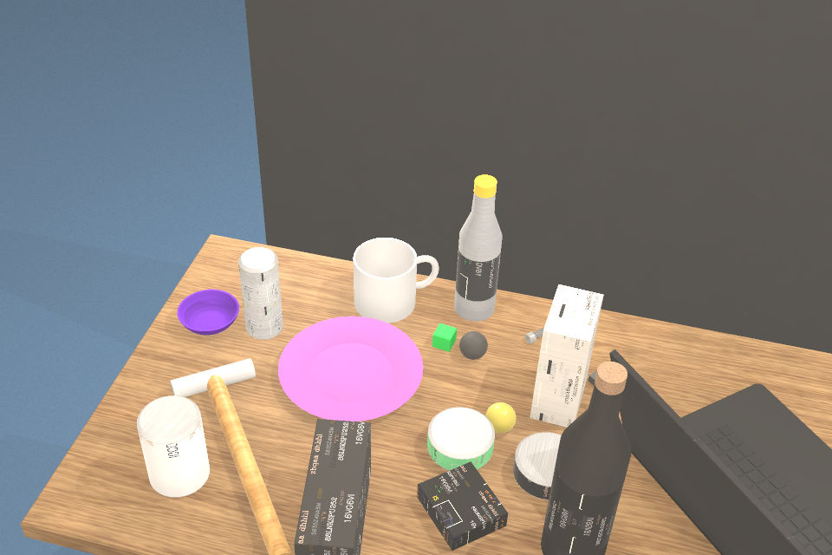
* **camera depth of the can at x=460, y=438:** 1.29 meters.
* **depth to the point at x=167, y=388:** 1.38 meters.
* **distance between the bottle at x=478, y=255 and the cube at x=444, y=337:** 0.13 meters.
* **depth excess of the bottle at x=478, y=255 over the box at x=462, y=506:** 0.19 meters.
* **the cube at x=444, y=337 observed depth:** 1.43 meters.
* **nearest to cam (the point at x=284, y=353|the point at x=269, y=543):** The point at x=269, y=543.
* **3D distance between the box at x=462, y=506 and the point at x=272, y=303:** 0.40 meters.
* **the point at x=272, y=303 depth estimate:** 1.41 meters.
